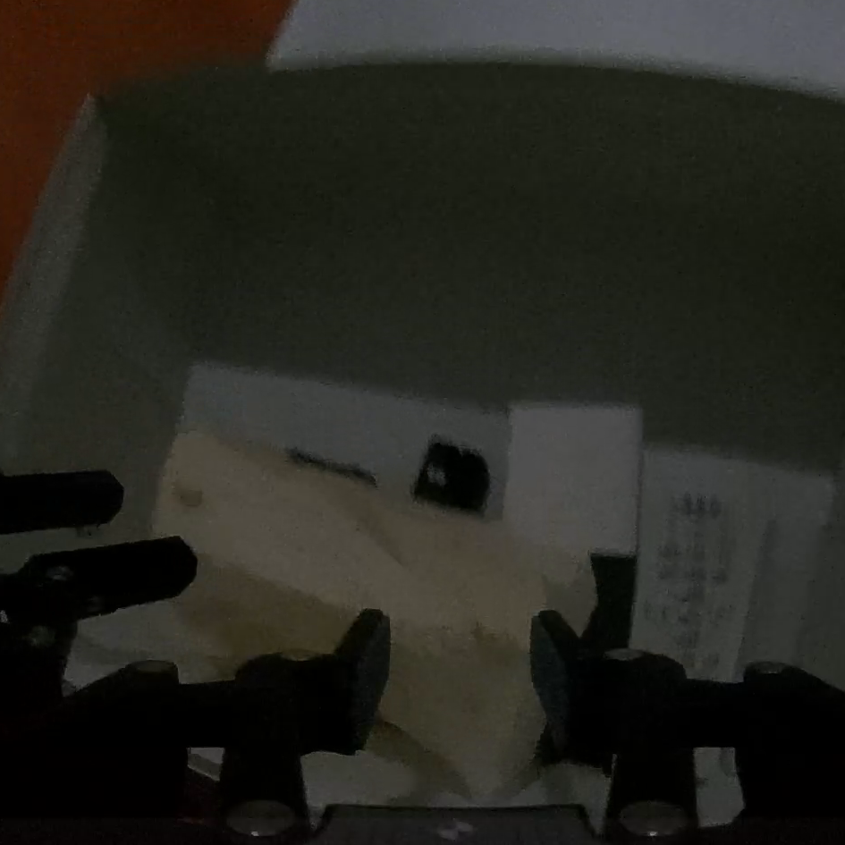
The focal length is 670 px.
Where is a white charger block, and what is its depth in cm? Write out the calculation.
Pixel: (573, 461)
Opposite edges: (507, 474), (639, 483)
Apparent size = √((639 − 507)² + (483 − 474)²) = 132 px
Physical size ≈ 6.1 cm
Distance from the camera = focal length × physical size / apparent size = 670 × 6.1 / 132 = 31.0 cm
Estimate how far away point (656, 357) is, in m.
0.300
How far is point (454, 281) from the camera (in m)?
0.331
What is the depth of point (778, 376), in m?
0.283
